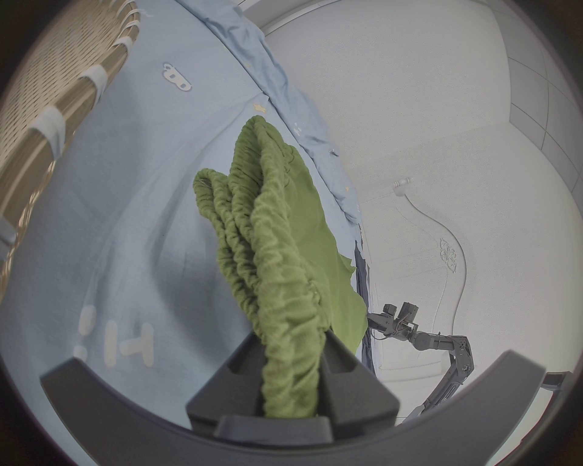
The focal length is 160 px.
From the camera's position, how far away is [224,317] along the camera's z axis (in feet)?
0.36

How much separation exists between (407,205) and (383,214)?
19.9cm

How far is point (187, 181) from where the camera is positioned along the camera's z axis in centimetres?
11.3

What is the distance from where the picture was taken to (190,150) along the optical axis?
0.396 ft

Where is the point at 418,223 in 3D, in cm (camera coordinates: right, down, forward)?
(88.6, -6.9, 91.5)

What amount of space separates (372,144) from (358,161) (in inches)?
9.54

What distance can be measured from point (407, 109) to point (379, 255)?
1.41m

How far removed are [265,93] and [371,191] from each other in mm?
1210

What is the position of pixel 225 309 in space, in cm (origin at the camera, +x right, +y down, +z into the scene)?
(-5.3, 6.2, 11.4)

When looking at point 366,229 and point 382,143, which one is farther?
point 382,143

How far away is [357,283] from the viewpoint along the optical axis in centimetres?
60.5

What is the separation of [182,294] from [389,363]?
42.31 inches

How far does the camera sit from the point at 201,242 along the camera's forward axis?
0.375ft

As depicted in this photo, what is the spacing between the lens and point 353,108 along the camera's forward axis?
1118mm

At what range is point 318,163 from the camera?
520 millimetres

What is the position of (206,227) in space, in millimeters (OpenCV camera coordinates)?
(-71, -5, 122)

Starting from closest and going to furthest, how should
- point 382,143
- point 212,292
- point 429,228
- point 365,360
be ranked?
point 212,292
point 365,360
point 429,228
point 382,143

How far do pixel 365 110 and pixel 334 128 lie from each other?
33.1 centimetres

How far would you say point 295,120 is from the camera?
0.41 metres

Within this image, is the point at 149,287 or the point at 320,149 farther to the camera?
the point at 320,149

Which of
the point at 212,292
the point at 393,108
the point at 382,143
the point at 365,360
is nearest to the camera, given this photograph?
the point at 212,292

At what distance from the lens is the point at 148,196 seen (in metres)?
0.08

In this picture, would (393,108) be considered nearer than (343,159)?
Yes
